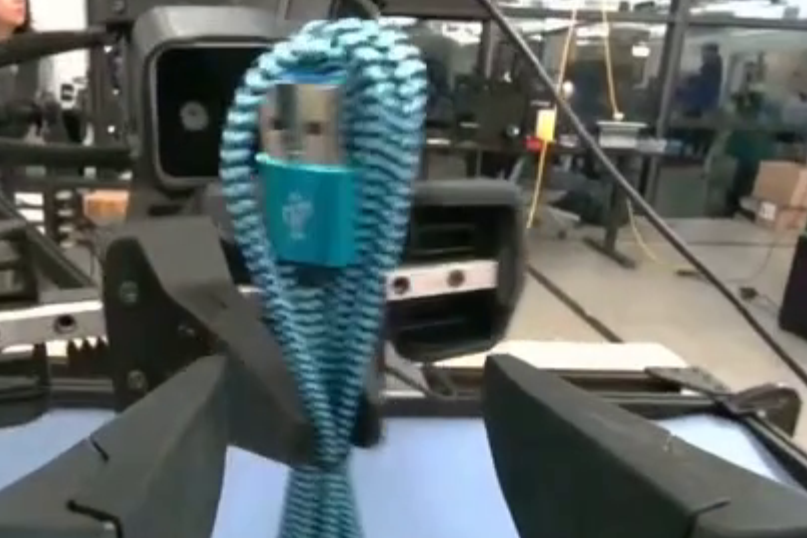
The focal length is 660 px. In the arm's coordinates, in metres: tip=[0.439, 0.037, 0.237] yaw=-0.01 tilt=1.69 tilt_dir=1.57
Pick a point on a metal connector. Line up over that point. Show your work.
Metal connector: at (303, 103)
Spot straight below the gripper: (373, 391)
Error right in the picture: about -0.014 m
Error up in the picture: about -0.003 m
Picture right, in the arm's axes = (cos(yaw), sin(yaw)) = (cos(-0.01), sin(-0.01)) = (1.000, -0.010)
Picture up, in the arm's axes = (-sin(yaw), cos(yaw)) = (0.010, 1.000)
Move = error right * picture right + error up * picture up = -0.014 * (1.000, -0.010) + (-0.003) * (0.010, 1.000) = (-0.014, -0.003) m
Target = tip + move = (0.439, 0.037) + (-0.014, -0.003) = (0.425, 0.034) m
Length of the move = sqrt((-0.014)^2 + (-0.003)^2) = 0.014 m
Lined up before moving (within 0.02 m)? 0.014 < 0.02, so yes
